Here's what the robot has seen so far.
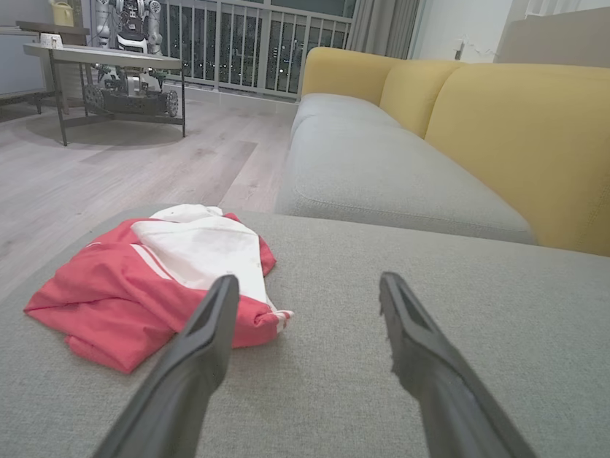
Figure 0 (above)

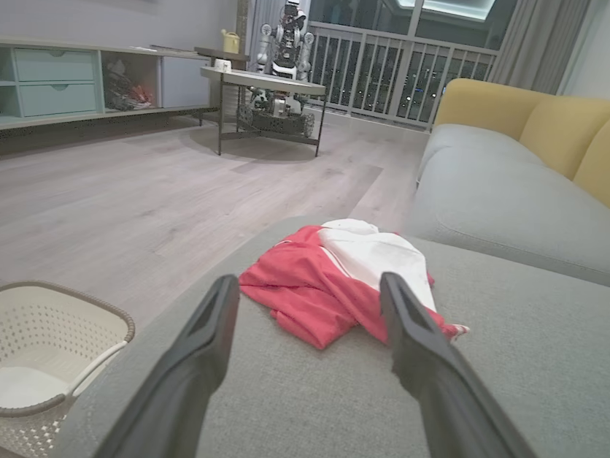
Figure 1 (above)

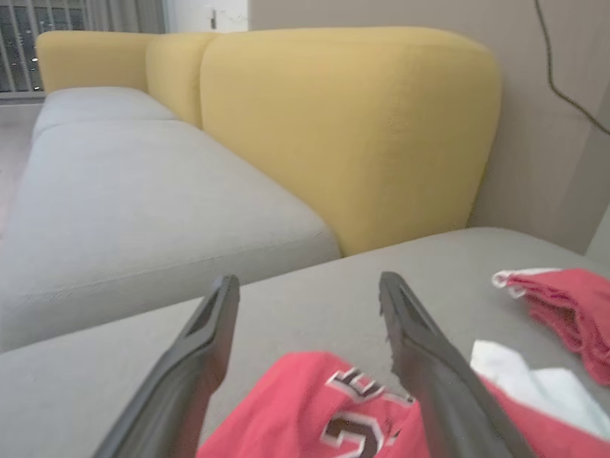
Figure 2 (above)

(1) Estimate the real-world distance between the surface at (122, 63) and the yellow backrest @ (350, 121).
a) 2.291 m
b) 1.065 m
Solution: a
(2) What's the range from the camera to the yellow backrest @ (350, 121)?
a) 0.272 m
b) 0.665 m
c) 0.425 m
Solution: b
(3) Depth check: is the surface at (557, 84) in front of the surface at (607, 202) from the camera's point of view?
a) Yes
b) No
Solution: a
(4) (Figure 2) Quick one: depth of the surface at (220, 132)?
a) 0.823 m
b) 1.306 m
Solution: b
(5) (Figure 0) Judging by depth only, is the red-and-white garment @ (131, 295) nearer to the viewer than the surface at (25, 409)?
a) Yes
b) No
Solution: b
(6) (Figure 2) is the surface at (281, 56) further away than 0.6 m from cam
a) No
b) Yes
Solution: b
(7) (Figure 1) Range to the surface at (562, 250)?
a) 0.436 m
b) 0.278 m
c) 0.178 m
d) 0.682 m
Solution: d
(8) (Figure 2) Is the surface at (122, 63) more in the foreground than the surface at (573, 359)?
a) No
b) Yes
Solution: a
